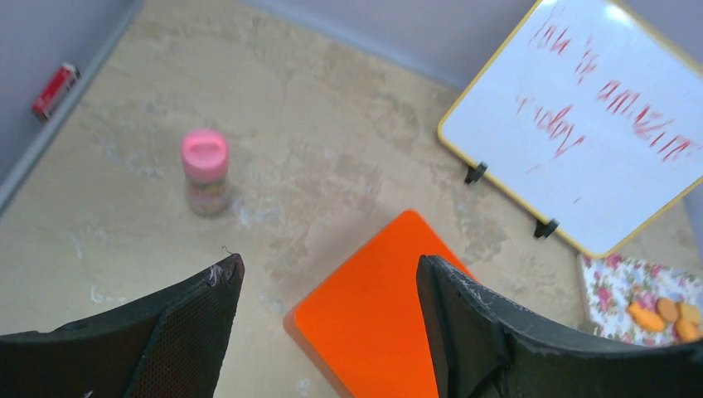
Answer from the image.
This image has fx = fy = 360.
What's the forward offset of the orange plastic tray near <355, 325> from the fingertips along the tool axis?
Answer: around 6.9cm
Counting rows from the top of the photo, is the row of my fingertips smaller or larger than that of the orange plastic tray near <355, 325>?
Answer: smaller
